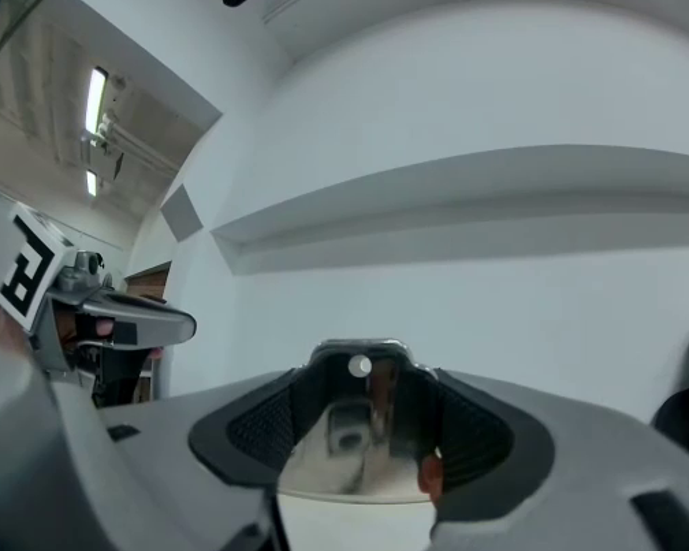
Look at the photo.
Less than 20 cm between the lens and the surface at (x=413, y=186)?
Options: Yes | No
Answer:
No
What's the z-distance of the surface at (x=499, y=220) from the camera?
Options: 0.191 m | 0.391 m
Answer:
0.391 m
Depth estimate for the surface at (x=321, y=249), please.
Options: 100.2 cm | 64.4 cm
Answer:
64.4 cm
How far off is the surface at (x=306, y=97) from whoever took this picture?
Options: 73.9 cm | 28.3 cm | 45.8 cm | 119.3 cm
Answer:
73.9 cm
